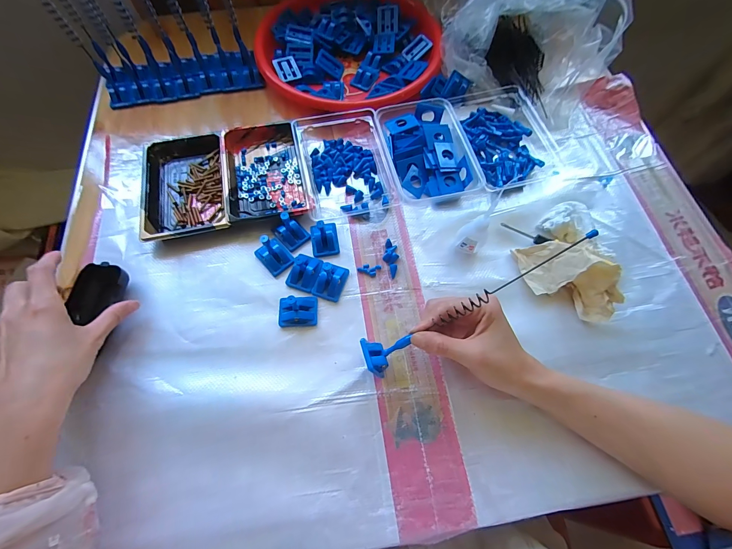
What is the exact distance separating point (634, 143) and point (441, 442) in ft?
1.695

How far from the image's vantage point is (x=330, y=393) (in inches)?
13.30

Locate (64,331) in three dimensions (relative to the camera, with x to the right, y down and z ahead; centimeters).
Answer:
(-27.6, 5.2, 29.1)

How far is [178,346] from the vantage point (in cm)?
36.3

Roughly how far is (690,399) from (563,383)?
6.60 inches

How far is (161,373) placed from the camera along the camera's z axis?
0.349 metres

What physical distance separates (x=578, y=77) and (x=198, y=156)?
580 millimetres

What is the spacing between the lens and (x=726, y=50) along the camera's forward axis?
37.53 inches

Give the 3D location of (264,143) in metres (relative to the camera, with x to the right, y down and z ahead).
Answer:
(-0.153, -0.196, 0.477)

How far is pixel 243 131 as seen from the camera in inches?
18.34

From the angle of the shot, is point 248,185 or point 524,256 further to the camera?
point 248,185

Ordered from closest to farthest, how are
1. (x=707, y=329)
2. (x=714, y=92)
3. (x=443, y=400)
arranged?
(x=443, y=400) → (x=707, y=329) → (x=714, y=92)

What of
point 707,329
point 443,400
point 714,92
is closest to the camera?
point 443,400

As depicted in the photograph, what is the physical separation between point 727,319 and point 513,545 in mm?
365

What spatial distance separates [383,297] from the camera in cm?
38.3

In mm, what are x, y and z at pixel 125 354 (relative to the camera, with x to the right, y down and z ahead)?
(-269, 89, 356)

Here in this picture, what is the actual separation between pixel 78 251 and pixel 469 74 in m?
0.618

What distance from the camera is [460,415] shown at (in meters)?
0.331

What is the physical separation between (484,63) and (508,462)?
541 millimetres

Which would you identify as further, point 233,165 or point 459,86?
point 459,86

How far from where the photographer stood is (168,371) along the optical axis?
350mm

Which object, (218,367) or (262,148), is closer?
(218,367)

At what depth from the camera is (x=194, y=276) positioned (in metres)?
0.392
